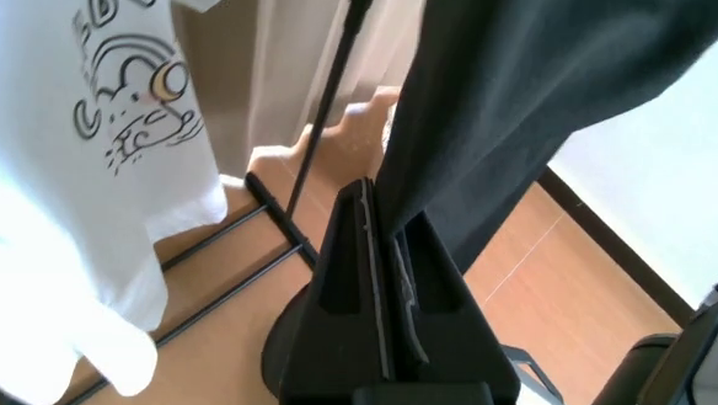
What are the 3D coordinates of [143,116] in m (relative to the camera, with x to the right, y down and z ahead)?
(-0.264, -0.105, 0.487)

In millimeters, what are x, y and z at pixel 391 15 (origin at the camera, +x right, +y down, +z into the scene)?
(92, -532, 1162)

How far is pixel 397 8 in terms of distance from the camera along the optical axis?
1.150 metres

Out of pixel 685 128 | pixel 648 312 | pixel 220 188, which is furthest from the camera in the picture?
pixel 648 312

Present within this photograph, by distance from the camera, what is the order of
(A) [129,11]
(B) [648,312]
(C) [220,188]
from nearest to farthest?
1. (A) [129,11]
2. (C) [220,188]
3. (B) [648,312]

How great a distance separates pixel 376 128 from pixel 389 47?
33.2 cm

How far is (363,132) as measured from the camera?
1.558 meters

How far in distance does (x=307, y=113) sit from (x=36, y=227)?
108.0 cm

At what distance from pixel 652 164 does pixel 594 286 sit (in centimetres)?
47.4

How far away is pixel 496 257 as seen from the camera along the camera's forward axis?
1471 millimetres

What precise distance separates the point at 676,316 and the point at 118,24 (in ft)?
6.251

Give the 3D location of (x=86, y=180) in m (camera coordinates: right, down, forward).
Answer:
(-0.237, -0.019, 0.344)

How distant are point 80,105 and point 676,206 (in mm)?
1641

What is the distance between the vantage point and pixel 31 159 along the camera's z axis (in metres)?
0.256

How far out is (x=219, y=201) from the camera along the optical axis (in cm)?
79.2

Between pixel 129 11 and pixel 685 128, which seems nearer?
pixel 129 11

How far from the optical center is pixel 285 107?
1.202 m

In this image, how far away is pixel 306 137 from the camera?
1434 mm

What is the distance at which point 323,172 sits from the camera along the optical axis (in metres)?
1.410

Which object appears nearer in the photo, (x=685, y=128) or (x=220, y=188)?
(x=220, y=188)

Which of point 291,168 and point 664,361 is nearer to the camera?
point 664,361

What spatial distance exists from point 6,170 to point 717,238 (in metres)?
1.731

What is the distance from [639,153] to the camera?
1.365m
